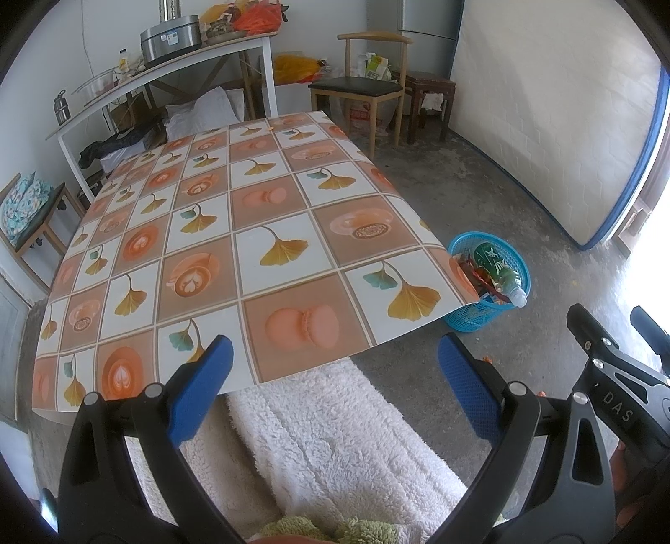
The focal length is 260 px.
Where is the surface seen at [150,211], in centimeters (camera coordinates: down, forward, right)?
(-9.0, 34.0, -30.6)

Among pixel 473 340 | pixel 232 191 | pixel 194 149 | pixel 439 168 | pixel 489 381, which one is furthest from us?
pixel 439 168

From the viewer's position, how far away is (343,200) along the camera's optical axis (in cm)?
30.4

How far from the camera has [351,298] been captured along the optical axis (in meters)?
0.216

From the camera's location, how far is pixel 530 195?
3.823 feet

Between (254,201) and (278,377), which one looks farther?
(254,201)

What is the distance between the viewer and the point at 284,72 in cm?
163.2

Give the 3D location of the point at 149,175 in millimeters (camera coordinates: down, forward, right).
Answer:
(-201, 436, -412)

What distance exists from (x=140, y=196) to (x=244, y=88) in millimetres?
1477

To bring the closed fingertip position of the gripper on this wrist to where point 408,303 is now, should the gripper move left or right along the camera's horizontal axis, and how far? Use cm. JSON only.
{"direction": "right", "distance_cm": 6.4}

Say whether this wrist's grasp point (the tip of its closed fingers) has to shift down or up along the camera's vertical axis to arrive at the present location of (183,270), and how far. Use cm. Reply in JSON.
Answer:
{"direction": "up", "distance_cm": 3.0}

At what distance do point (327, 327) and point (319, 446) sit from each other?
104 mm

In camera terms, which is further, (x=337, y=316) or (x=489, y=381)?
(x=337, y=316)

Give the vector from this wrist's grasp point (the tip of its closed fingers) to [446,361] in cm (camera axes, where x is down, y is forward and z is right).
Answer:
(0.4, -3.9, 4.6)

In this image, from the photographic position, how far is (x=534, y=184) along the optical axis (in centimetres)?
111.4

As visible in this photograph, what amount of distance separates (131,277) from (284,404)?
248mm

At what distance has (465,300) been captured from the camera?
21.3 cm

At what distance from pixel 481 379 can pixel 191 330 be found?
23.2 cm

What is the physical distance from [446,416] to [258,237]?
60.5cm

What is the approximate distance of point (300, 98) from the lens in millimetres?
1660

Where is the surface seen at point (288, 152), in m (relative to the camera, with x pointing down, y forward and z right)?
(-0.197, 0.410, -0.079)

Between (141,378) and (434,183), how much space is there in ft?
4.425

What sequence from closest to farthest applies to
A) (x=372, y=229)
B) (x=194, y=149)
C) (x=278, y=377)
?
(x=278, y=377), (x=372, y=229), (x=194, y=149)

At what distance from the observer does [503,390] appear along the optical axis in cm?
6.0

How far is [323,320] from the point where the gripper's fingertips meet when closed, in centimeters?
7.6

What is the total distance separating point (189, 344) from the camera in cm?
20.1

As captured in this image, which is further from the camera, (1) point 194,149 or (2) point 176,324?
(1) point 194,149
